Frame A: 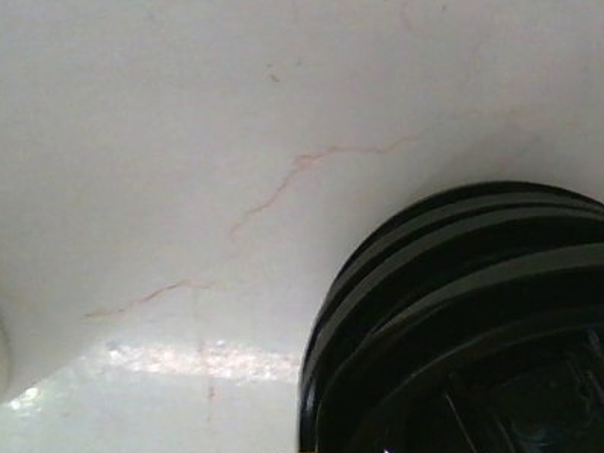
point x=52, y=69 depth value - 6.4 in
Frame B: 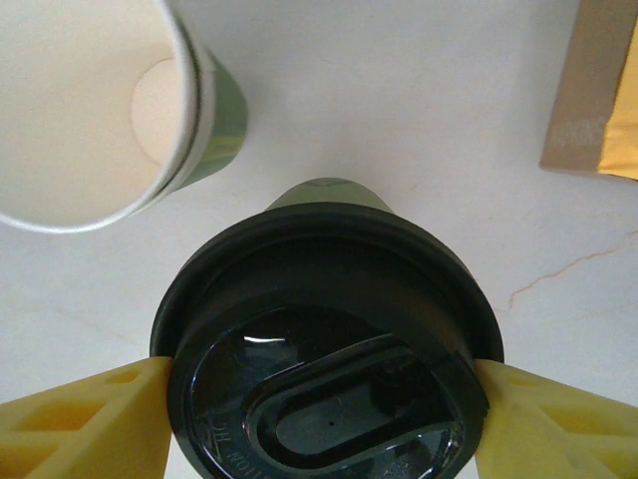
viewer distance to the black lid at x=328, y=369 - 3.1 in
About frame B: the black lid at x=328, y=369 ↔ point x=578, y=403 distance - 1.8 in
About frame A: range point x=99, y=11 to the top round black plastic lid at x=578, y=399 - 5.6 in
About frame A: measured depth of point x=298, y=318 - 6.6 in
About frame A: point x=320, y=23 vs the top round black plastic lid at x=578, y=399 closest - the top round black plastic lid at x=578, y=399
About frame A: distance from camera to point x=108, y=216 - 6.7 in
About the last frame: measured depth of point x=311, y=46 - 8.6 in
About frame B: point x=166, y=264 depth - 10.0 in
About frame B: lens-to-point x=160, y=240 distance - 9.9 in
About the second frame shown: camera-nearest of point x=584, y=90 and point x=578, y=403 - point x=578, y=403
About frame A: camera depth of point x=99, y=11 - 6.2 in
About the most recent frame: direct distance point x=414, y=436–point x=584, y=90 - 7.4 in
